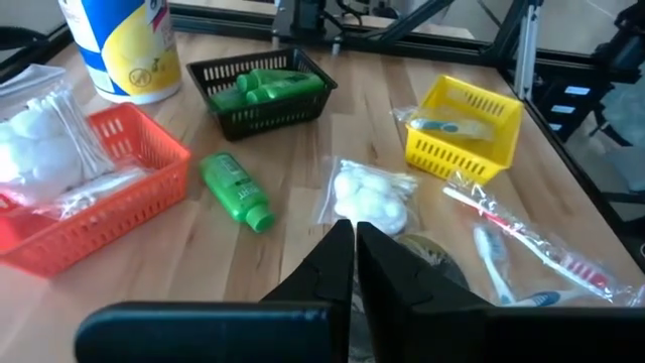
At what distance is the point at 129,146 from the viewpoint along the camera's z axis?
338 mm

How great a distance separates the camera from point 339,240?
89 millimetres

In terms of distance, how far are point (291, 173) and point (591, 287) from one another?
0.952ft

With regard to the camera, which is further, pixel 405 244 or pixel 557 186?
pixel 557 186

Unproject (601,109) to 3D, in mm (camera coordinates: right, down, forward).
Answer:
(1851, -501, 2161)

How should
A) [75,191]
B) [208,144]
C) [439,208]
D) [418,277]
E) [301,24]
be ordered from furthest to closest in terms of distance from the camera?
1. [301,24]
2. [208,144]
3. [439,208]
4. [75,191]
5. [418,277]

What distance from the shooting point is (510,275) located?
11.53 inches

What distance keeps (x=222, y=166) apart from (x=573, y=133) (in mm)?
751

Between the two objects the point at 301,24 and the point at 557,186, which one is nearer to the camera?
the point at 557,186

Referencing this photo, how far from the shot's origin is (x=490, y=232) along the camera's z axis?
1.050ft

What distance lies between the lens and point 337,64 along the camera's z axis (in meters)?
0.550

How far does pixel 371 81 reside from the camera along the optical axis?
1.715 ft

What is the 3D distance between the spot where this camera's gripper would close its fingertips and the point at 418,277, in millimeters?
43

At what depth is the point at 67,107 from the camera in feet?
0.895

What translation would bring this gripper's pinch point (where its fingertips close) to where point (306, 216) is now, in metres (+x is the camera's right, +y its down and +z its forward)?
(-0.028, 0.013, 0.213)

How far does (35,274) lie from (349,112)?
37.0cm

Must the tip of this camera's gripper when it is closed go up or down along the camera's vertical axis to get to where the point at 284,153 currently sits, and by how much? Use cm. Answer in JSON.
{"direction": "up", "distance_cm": 5.5}

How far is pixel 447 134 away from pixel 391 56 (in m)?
0.262

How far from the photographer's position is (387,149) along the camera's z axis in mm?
410

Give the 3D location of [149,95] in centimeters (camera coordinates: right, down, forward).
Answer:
(-22.0, -11.2, 40.7)

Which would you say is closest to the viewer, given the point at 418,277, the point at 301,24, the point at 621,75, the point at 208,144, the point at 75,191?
the point at 418,277

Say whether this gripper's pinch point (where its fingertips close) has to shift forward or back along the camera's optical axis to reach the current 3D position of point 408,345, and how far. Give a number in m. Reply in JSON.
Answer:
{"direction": "back", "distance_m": 0.050}

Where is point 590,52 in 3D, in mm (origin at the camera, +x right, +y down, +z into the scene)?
(551, -273, 671)

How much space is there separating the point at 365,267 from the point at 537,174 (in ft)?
1.349

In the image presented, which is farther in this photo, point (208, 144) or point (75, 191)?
point (208, 144)

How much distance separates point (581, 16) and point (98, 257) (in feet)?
15.481

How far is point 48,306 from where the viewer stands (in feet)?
0.781
